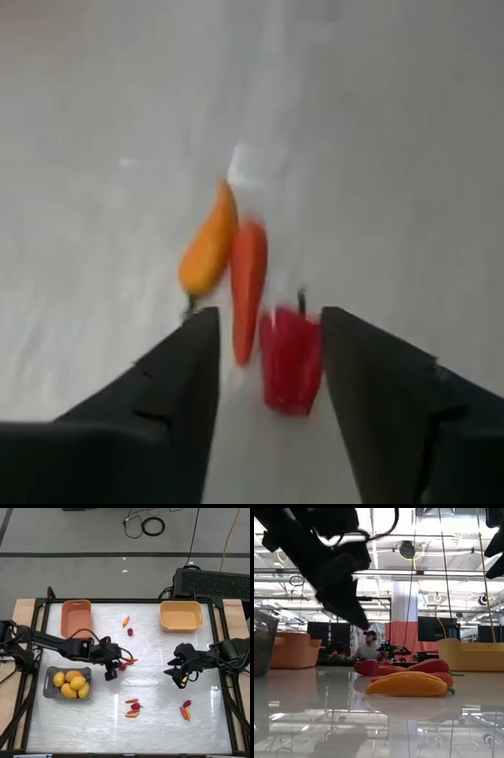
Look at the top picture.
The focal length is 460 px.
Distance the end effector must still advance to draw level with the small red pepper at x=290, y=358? I'd say 4 cm.
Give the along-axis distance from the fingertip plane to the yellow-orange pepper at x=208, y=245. Something like 8 cm.
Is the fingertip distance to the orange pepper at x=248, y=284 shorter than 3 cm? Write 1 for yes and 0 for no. 0
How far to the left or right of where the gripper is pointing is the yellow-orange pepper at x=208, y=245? That's 2 cm left.
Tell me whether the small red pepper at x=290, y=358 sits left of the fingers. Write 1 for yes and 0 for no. 0
